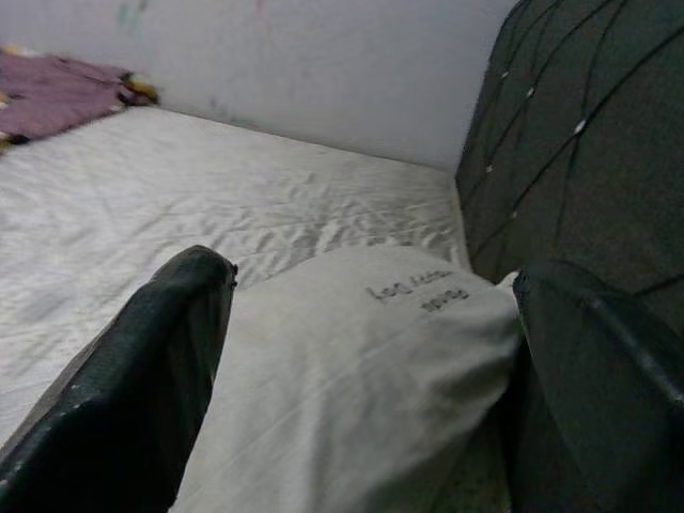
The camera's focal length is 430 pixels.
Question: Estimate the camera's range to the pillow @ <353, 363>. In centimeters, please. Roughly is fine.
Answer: 38 centimeters

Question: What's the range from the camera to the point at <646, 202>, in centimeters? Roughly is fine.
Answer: 36 centimeters

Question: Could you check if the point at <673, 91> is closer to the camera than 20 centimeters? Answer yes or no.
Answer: no

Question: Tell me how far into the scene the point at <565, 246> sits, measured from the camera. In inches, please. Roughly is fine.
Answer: 19 inches

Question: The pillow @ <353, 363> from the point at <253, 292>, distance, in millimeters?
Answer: 158 millimeters

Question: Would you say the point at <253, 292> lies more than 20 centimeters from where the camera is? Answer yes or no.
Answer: yes

